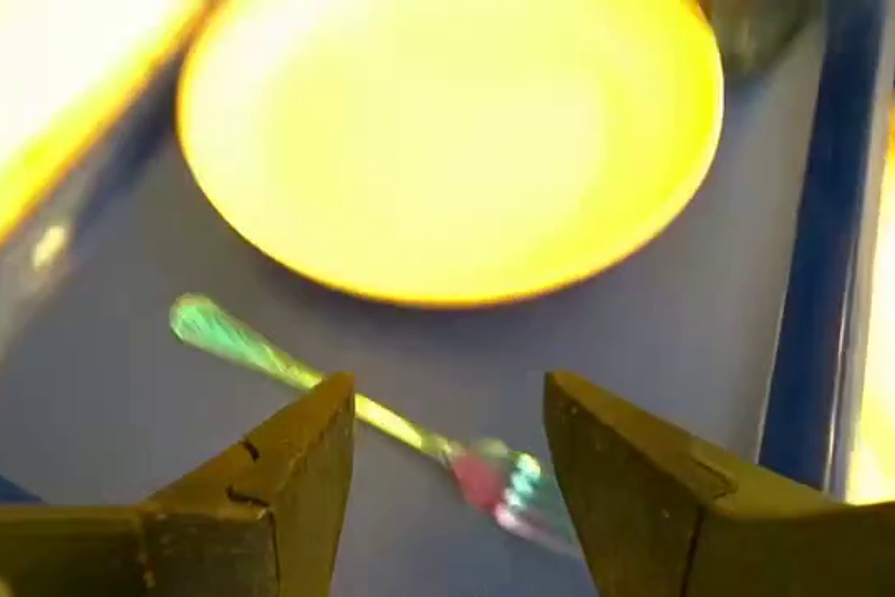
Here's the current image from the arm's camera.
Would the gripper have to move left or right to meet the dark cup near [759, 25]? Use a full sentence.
In this image, the dark cup near [759, 25] sits on the gripper's right.

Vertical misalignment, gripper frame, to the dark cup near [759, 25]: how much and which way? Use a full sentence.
In the eye-in-hand camera, the up/down gap between the gripper's aim and the dark cup near [759, 25] is 89 mm up.

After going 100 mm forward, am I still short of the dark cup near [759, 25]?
Yes.

